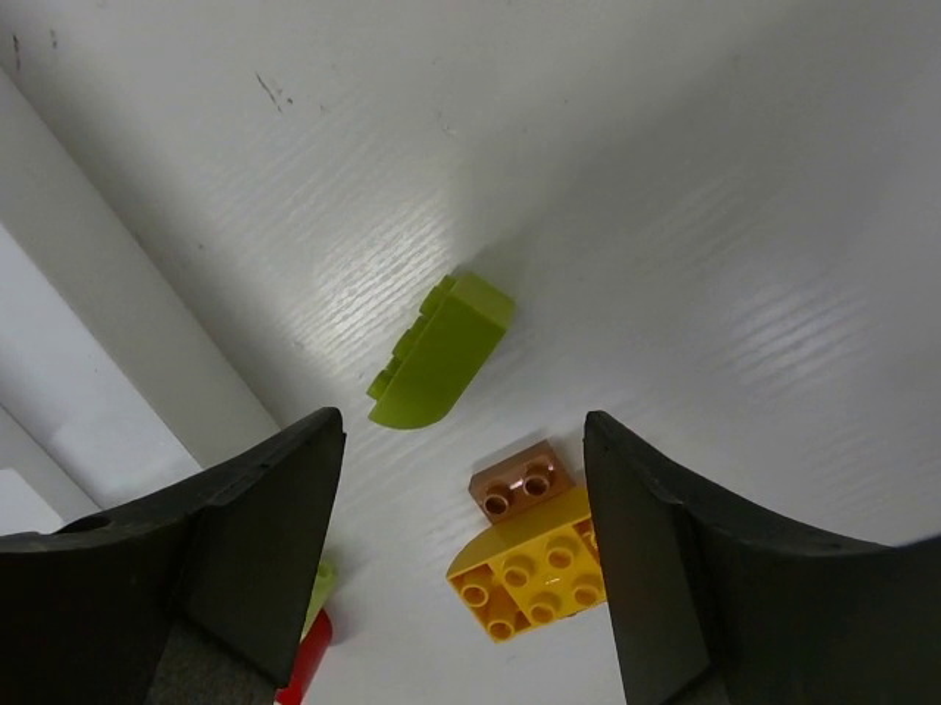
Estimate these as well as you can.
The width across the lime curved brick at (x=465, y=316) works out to 2.4 centimeters.
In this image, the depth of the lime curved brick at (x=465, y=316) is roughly 16.0 centimeters.
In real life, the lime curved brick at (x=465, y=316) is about 5.3 centimeters long.
